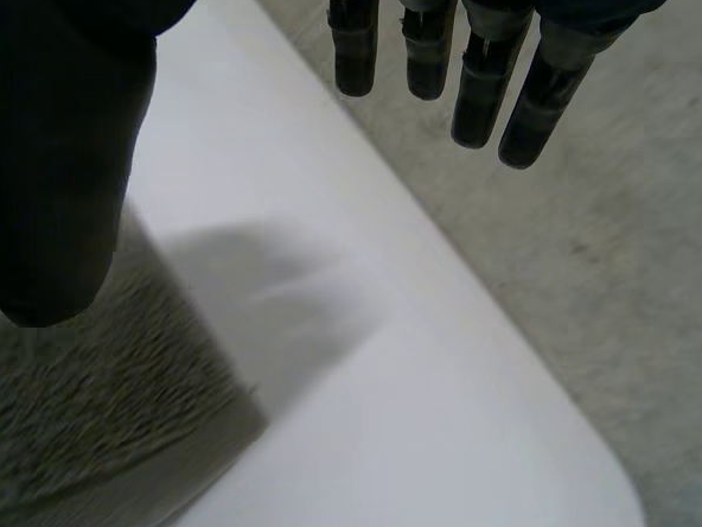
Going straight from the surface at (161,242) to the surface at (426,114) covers 38.2 centimetres.
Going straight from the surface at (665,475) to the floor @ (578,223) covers 28.7 centimetres.
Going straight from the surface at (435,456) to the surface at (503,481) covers 7.0 centimetres.
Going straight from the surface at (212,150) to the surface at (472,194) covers 31.9 centimetres.
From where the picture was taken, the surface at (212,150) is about 31.7 centimetres away.
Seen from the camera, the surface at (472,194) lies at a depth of 53.6 centimetres.
